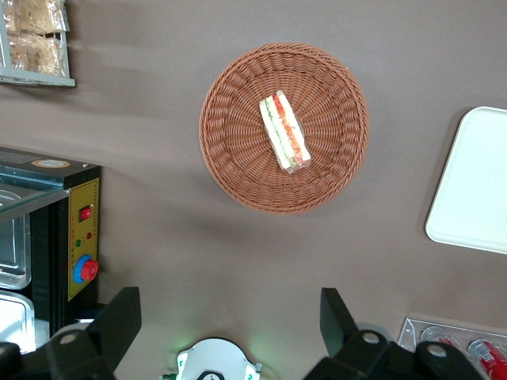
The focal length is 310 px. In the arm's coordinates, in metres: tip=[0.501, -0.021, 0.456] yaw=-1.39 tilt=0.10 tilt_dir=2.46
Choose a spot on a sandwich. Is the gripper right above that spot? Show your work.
Sandwich: at (285, 134)
Spot straight below the gripper: (266, 167)
Gap right in the picture: about 0.034 m
Gap up in the picture: about 0.068 m
Picture right, in the arm's axes = (cos(yaw), sin(yaw)) = (cos(-1.39), sin(-1.39)) = (0.180, -0.984)
Picture up, in the arm's axes = (-sin(yaw), cos(yaw)) = (0.984, 0.180)
Move = gap right * picture right + gap up * picture up = 0.034 * (0.180, -0.984) + 0.068 * (0.984, 0.180) = (0.073, -0.021) m
New position = tip + move = (0.501, -0.021) + (0.073, -0.021) = (0.574, -0.042) m
Distance to move = sqrt(0.073^2 + (-0.021)^2) = 0.076 m
Lined up (within 0.02 m)? 0.076 >= 0.02, so no
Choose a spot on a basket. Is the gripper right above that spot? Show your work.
Basket: at (238, 166)
Spot straight below the gripper: (266, 167)
Gap right in the picture: about -0.056 m
Gap up in the picture: about 0.002 m
Picture right, in the arm's axes = (cos(yaw), sin(yaw)) = (cos(-1.39), sin(-1.39)) = (0.180, -0.984)
Picture up, in the arm's axes = (-sin(yaw), cos(yaw)) = (0.984, 0.180)
Move = gap right * picture right + gap up * picture up = -0.056 * (0.180, -0.984) + 0.002 * (0.984, 0.180) = (-0.008, 0.055) m
New position = tip + move = (0.501, -0.021) + (-0.008, 0.055) = (0.493, 0.034) m
Distance to move = sqrt((-0.008)^2 + 0.055^2) = 0.056 m
Lined up (within 0.02 m)? 0.056 >= 0.02, so no
